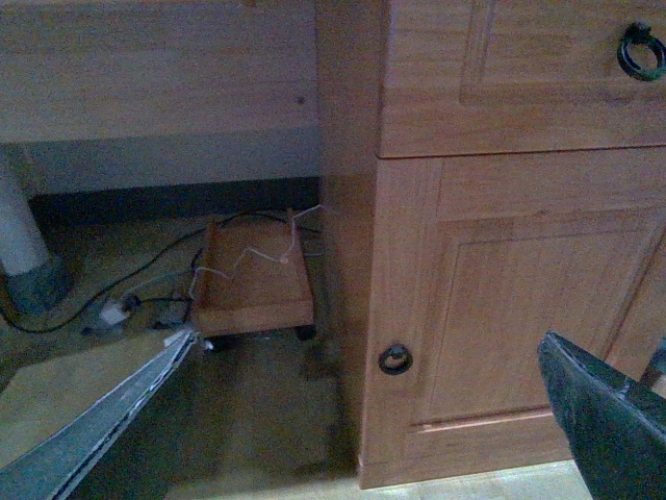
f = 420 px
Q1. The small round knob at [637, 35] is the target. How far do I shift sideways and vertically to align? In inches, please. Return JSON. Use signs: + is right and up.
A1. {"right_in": 9.2, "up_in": 2.2}

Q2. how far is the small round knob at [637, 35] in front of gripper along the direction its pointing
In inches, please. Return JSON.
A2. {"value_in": 11.8}

